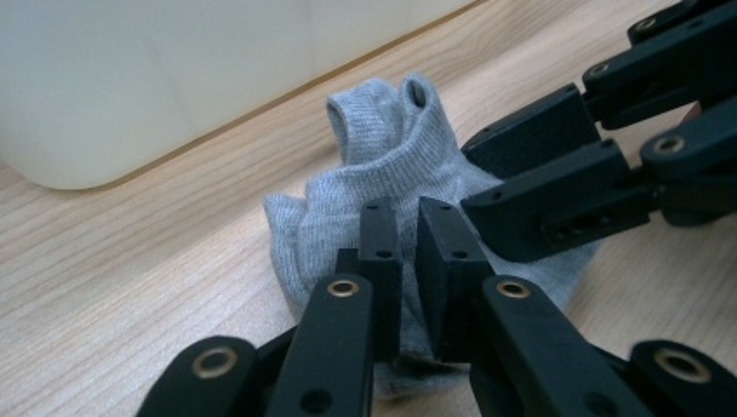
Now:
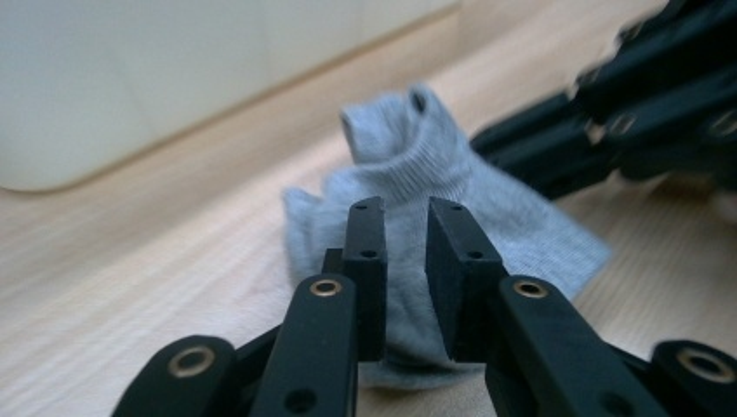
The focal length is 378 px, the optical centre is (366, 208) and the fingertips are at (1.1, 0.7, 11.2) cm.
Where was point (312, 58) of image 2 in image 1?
[357, 44]
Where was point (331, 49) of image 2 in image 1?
[377, 34]
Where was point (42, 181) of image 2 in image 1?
[83, 179]
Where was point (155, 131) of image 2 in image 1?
[195, 126]
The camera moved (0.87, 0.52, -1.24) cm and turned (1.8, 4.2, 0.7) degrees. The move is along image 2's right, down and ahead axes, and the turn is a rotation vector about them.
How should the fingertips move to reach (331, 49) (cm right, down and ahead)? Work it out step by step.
In image 1: (377, 34)
Lens distortion: small
With the camera's turn undone = (377, 34) rotated by (-1.8, -4.2, -0.7) degrees = (347, 48)
Shift in x = 347 - 331 = 16 px
Pixels from centre = 347 - 366 = -19 px
Depth = (focal length × move right - pixels from centre × move ahead) / shift = (378 × 0.87 - (-19) × (-1.24)) / 16 = (328.86 - 23.56) / 16 = 305.3 / 16 = 19.1 cm
Right of the camera = (x - centre x) × depth / focal length = (331 - 366) × 19.1 / 378 = -1.8 cm
Down from the camera = (y - centre y) × depth / focal length = (49 - 208) × 19.1 / 378 = -8.0 cm
From the fingertips = (right, down, depth) - fingertips = (-1.8, -8.0, 19.1) - (1.1, 0.7, 11.2) = (-2.9, -8.7, 7.9) cm
If I closed now, would that point be between the fingertips? no
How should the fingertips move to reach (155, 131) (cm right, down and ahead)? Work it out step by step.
In image 1: (195, 126)
Lens distortion: small
With the camera's turn undone = (195, 126) rotated by (-1.8, -4.2, -0.7) degrees = (161, 138)
Shift in y = 138 - 131 = 7 px, too small to triangulate
Depth by eye ≈ 15.1 cm
Right of the camera = (x - centre x) × depth / focal length = (155 - 366) × 15.1 / 378 = -8.4 cm
Down from the camera = (y - centre y) × depth / focal length = (131 - 208) × 15.1 / 378 = -3.1 cm
From the fingertips = (right, down, depth) - fingertips = (-8.4, -3.1, 15.1) - (1.1, 0.7, 11.2) = (-9.5, -3.8, 3.9) cm
If I closed now, would that point be between the fingertips? no
